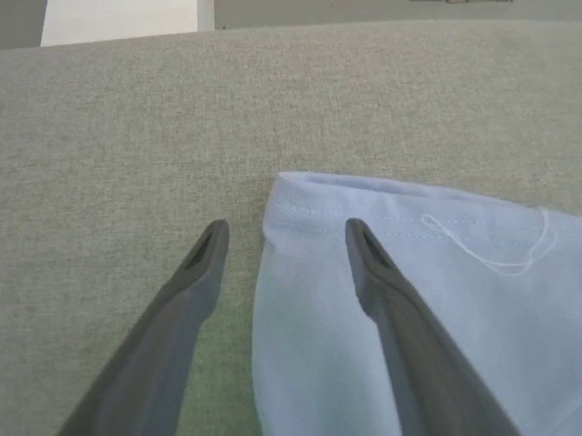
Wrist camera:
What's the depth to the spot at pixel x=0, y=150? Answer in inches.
4.9 inches.
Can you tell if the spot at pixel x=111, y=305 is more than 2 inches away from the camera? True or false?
True.
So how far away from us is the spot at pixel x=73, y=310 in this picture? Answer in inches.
4.3 inches.
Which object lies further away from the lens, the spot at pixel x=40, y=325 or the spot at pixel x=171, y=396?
The spot at pixel x=40, y=325.
